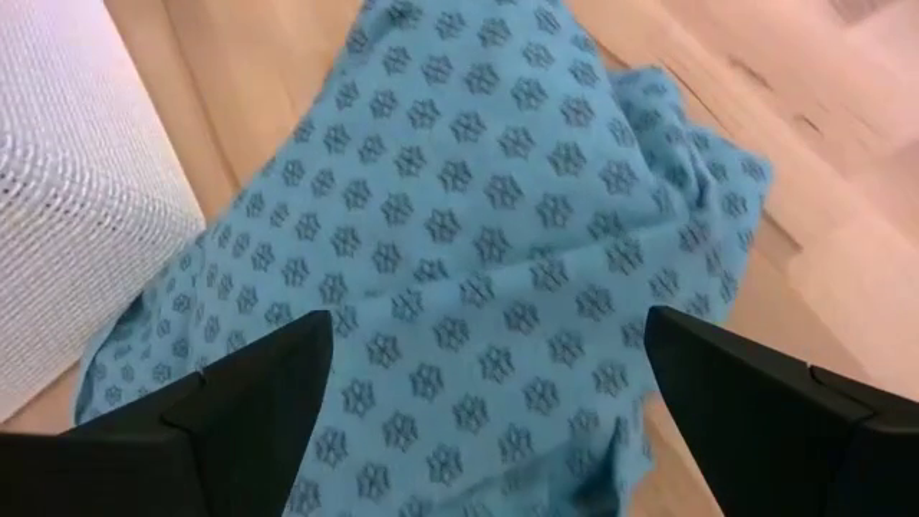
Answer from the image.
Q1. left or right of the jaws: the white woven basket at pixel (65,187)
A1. left

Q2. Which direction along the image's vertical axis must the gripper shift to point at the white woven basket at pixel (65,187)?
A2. up

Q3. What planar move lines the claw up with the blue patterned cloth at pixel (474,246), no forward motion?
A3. 5 mm to the left, 6 mm up

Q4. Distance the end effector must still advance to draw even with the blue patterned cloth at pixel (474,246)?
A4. about 46 mm

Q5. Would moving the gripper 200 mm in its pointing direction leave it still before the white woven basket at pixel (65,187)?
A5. no

